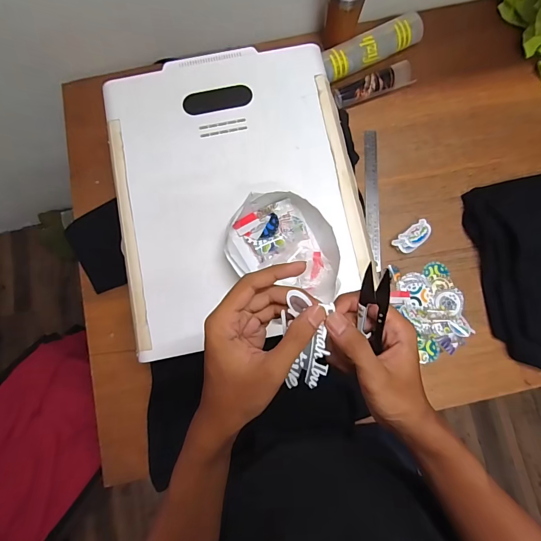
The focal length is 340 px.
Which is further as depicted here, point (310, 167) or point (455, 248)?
point (455, 248)

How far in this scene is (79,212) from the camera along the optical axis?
2.447 ft

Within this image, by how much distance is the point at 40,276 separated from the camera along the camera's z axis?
5.097 feet

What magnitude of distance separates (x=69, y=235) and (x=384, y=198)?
2.210 ft

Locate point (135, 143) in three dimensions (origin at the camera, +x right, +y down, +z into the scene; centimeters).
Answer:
(-23.2, -22.0, 59.1)

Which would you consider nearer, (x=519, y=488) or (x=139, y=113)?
(x=139, y=113)

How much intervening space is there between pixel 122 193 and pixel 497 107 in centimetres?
82.8

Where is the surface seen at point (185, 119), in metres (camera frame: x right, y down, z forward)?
(-0.148, -0.263, 0.597)

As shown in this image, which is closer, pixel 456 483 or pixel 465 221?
pixel 456 483

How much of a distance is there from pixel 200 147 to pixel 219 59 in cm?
17.6

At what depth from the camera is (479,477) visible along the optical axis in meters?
0.30

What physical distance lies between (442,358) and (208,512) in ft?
1.81

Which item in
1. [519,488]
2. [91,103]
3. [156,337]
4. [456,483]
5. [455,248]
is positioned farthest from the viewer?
[519,488]

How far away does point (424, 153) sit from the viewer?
0.77 metres

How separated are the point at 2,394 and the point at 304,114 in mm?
927

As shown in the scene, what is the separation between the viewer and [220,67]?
0.62 m

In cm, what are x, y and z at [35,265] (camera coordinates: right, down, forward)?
(-106.7, -2.4, 155.5)

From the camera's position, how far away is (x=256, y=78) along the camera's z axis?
60.6 cm

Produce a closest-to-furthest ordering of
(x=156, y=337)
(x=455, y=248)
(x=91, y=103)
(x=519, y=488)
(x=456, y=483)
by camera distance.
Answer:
(x=456, y=483), (x=156, y=337), (x=455, y=248), (x=91, y=103), (x=519, y=488)

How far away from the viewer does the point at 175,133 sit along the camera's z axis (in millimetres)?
593

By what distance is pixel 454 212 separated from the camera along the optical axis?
0.74m

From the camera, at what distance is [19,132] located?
4.804ft

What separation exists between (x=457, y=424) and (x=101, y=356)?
54.67 inches
